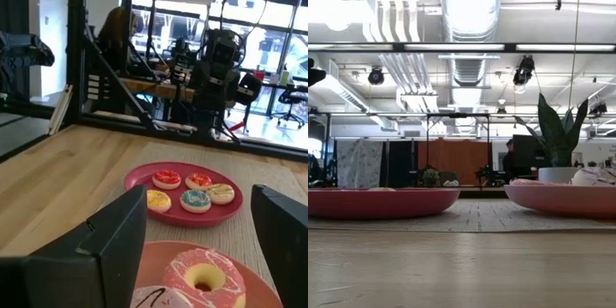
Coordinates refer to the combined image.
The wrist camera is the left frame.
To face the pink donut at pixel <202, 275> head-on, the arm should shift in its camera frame down.
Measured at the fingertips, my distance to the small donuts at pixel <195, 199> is thirty-four centimetres.
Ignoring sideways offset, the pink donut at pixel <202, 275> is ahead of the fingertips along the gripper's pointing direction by twelve centimetres.
